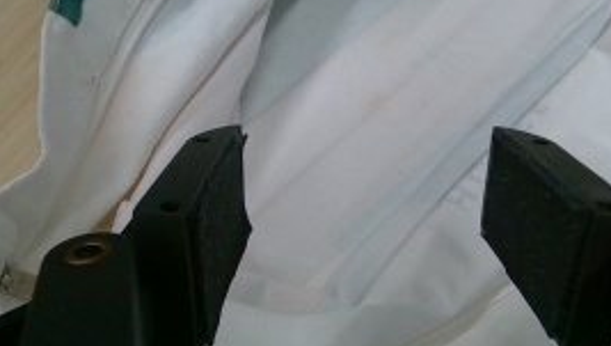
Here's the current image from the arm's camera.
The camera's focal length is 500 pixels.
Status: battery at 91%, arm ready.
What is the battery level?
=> 91%
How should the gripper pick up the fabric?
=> Pinch a raised fold gently and lift slowly so the fabric doesn't snag or slip.
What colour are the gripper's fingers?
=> The gripper's fingers are black.
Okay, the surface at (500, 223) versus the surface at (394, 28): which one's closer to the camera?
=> The surface at (500, 223).
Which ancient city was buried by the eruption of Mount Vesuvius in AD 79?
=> The Roman city of Pompeii was buried by that eruption.
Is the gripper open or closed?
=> It is open.
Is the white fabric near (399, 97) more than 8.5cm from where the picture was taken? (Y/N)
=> Y.
